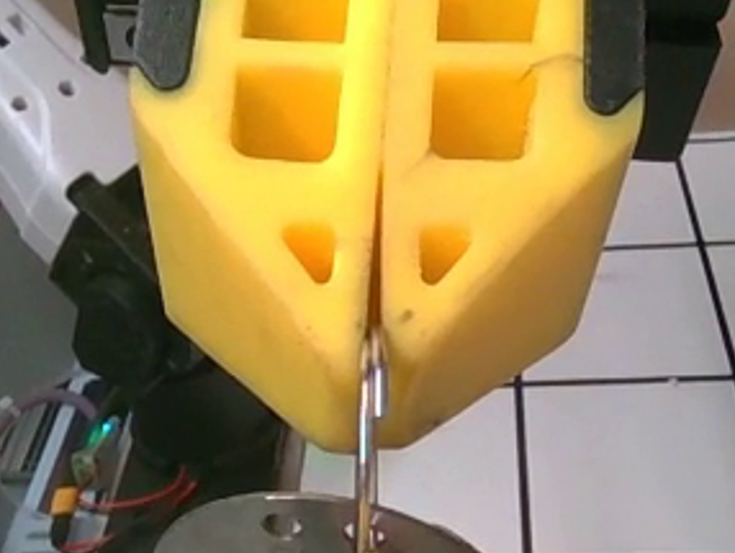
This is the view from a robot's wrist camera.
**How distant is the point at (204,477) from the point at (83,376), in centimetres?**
11.7 centimetres

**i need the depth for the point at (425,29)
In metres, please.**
0.102 metres

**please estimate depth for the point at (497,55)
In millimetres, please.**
102 millimetres

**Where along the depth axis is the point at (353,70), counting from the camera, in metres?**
0.100 metres

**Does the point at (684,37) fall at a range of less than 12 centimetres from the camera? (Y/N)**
N

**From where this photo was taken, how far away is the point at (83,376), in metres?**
0.520 metres

